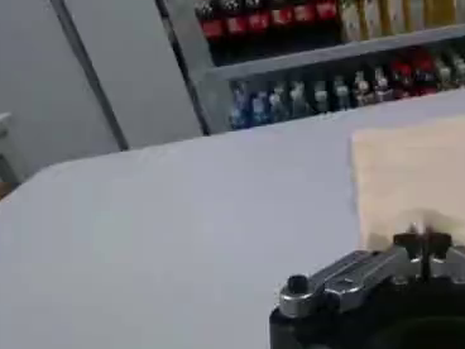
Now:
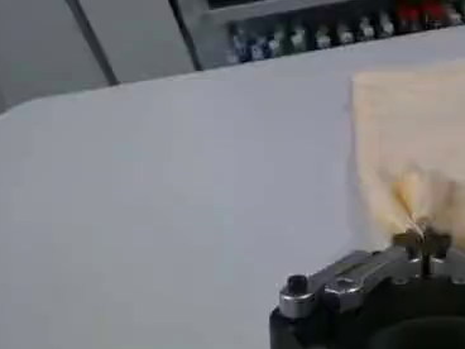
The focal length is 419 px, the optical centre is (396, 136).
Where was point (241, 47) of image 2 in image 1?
[243, 100]
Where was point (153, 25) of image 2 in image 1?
[158, 79]
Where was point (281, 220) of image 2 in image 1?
[284, 277]
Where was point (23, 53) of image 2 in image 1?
[32, 107]
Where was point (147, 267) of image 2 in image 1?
[170, 321]
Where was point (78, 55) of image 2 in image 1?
[85, 108]
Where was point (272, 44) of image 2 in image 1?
[272, 98]
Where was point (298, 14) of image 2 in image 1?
[297, 70]
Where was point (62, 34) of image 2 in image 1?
[71, 89]
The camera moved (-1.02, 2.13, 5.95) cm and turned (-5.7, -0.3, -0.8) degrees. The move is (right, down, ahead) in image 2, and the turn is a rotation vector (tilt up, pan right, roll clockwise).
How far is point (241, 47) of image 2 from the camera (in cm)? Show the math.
In image 1: (243, 100)
Lens distortion: small
Corrected for the turn = (243, 100) rotated by (5.7, 0.3, 0.8) degrees = (244, 55)
Parallax in y = 55 - 47 = 8 px, too small to triangulate
Estimated depth ≈ 139.6 cm
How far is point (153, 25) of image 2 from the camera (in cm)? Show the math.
In image 1: (158, 79)
Lens distortion: small
Corrected for the turn = (158, 79) rotated by (5.7, 0.3, 0.8) degrees = (157, 33)
Parallax in y = 33 - 25 = 8 px, too small to triangulate
Estimated depth ≈ 182.3 cm
